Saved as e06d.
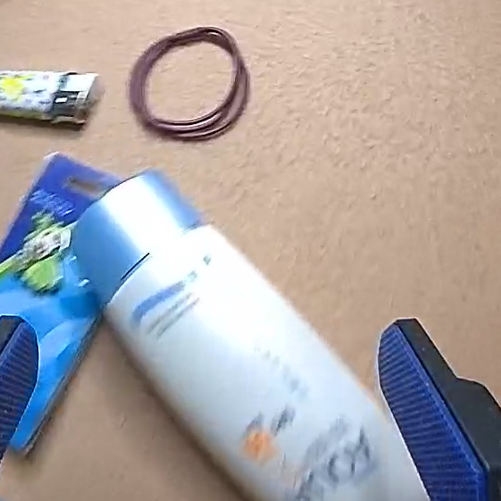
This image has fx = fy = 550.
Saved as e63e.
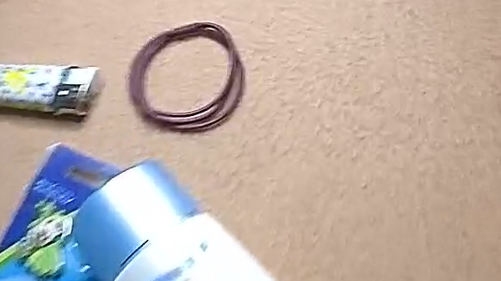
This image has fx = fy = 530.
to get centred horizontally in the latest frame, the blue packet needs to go right.
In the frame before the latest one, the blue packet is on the left.
